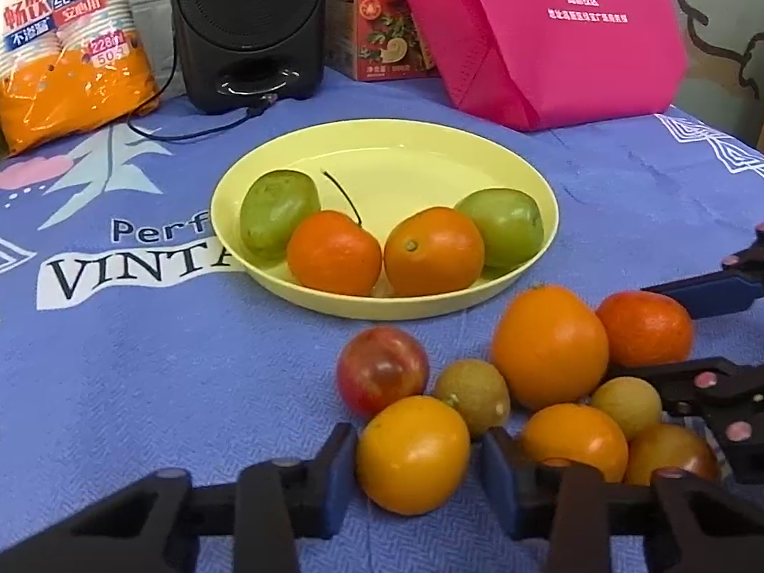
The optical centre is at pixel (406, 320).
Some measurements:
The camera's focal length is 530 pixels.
**Question:** What is the position of the deep orange tangerine expressed in the camera frame? Axes: x right, y down, z forward. Answer in cm.
**Answer:** (8.3, 0.6, 18.2)

**Question:** Hey, could you tell me where the red plum sits relative to the gripper camera? Give me x, y, z in cm, with the axes defined as x right, y down, z forward.
**Answer:** (-1.2, 1.8, 16.6)

**Question:** What is the camera-relative position of the orange cup package, in cm, with the axes x right, y down, z forward?
**Answer:** (-29.5, -25.5, 29.8)

